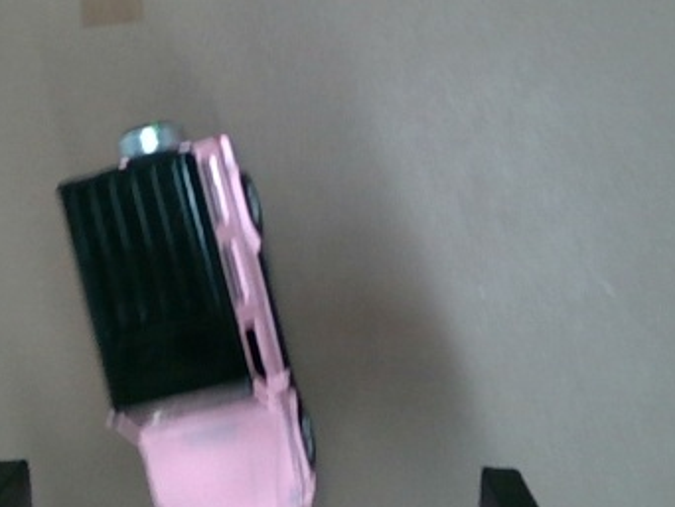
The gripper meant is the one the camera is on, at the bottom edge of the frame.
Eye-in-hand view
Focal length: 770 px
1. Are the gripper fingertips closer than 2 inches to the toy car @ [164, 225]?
No
